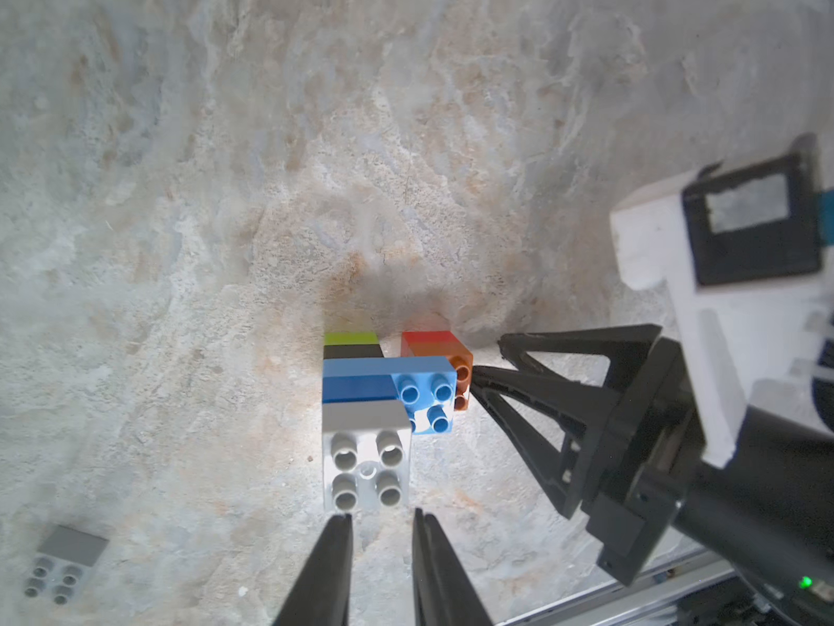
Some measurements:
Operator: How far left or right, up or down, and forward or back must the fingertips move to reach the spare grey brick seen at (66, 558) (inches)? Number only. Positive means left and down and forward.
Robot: (7.4, 4.7, 2.6)
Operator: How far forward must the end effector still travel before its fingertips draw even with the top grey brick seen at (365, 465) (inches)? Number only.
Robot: 0.9
